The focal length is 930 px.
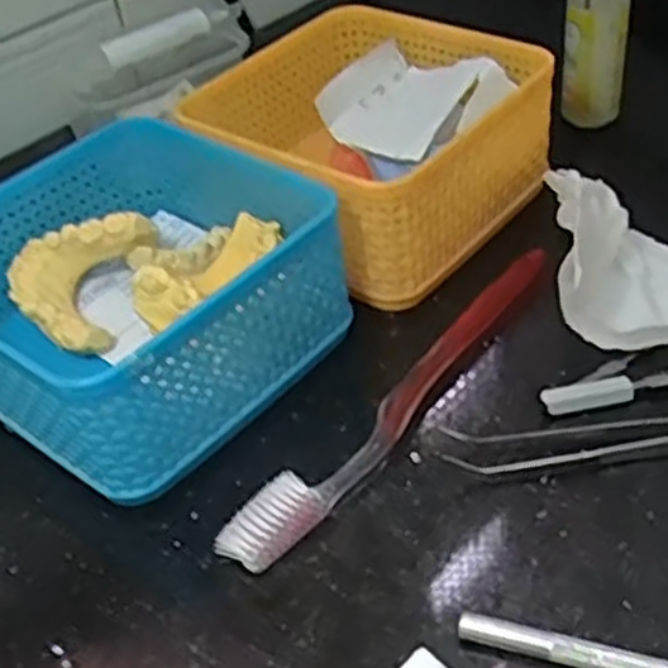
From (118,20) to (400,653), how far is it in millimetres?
450

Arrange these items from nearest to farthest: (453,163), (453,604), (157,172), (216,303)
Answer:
1. (453,604)
2. (216,303)
3. (453,163)
4. (157,172)

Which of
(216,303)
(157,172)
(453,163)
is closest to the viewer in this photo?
(216,303)

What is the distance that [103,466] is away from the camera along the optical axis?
0.318 m

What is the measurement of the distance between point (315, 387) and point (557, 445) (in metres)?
0.097

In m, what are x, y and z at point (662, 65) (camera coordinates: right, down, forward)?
(0.232, -0.190, 0.654)

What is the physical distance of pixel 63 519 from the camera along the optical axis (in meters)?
0.331

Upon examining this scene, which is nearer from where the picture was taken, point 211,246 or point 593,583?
point 593,583

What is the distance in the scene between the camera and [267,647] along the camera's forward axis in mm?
284

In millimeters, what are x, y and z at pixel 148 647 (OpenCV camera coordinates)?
(-58, 98, 290)

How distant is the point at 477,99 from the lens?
0.413 metres

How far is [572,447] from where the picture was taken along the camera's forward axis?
32.3 cm

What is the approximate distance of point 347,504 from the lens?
1.062ft

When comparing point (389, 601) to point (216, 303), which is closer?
point (389, 601)

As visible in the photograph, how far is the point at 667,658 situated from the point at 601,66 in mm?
331

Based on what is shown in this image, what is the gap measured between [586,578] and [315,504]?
0.301 ft

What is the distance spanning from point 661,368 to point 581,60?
0.728ft

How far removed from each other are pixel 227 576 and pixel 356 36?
290 millimetres

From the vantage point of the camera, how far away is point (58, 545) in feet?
1.058

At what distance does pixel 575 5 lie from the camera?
19.18 inches

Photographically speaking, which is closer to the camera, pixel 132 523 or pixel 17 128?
pixel 132 523

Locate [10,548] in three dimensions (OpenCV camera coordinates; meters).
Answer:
(-0.112, 0.075, 0.325)

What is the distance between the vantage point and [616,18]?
47.5 cm
